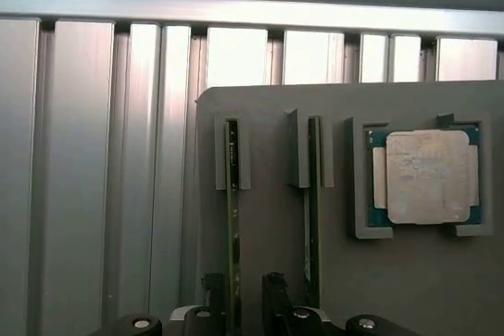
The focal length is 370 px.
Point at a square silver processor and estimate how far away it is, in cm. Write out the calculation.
Position in the image: (430, 163)
Edge pixels: (429, 131), (433, 223)
Span in pixels = √((433 - 429)² + (223 - 131)²) = 92 px
Actual span ≈ 4.3 cm
Depth = focal length × actual span / span in pixels = 370 × 4.3 / 92 = 17.3 cm
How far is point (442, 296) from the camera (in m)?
0.180
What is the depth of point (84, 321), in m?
0.189
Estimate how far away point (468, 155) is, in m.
0.167
